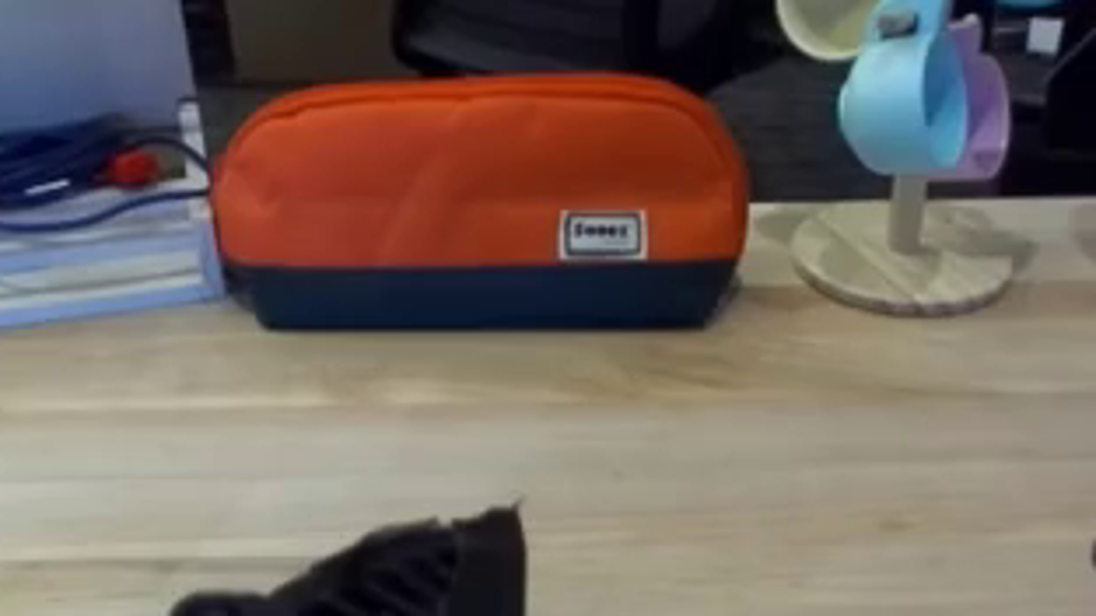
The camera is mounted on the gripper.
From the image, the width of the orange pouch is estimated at 4 inches.
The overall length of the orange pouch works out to 9 inches.
